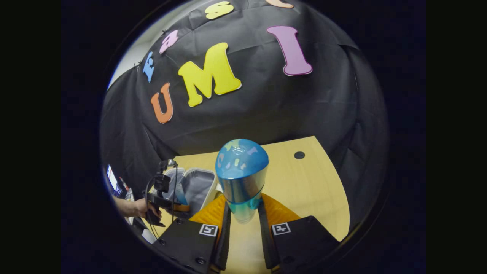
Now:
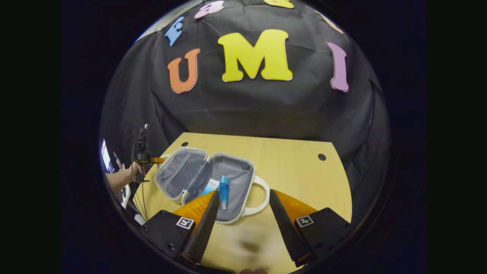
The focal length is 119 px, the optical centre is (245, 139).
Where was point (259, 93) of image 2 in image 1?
[218, 109]
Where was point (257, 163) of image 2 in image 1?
hidden
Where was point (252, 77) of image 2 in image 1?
[208, 96]
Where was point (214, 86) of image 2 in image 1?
[185, 112]
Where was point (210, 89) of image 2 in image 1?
[183, 115]
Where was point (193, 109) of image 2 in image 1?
[176, 135]
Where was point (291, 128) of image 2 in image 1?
[261, 133]
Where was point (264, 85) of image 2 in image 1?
[220, 100]
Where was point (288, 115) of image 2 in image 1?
[252, 122]
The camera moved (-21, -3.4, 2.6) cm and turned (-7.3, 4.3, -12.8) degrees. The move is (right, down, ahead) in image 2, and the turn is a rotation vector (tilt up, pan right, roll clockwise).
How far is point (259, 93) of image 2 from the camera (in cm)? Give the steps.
Same point in image 1: (218, 109)
Lens distortion: too large to triangulate
Estimated depth ≈ 57.4 cm
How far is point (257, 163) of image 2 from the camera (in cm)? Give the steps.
Same point in image 1: hidden, so can't triangulate
Estimated depth ≈ 53.9 cm
